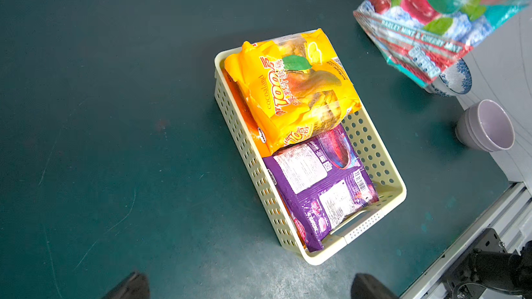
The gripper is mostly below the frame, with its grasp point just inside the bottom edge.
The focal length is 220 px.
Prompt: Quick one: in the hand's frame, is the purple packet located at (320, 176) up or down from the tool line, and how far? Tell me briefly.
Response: The gripper should go 6.6 cm down.

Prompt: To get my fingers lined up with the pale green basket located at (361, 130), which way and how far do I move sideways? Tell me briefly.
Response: That's 18.7 cm to the right.

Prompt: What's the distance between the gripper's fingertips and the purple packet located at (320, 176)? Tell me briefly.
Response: About 23.4 cm from the purple packet located at (320, 176).

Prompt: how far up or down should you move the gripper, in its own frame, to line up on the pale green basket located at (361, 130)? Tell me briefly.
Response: Go 3.3 cm down.

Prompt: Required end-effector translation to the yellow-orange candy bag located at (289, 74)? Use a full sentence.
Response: 5.2 cm to the right, 5.5 cm up and 24.2 cm forward to get there.

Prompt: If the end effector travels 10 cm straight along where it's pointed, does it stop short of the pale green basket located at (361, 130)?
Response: yes

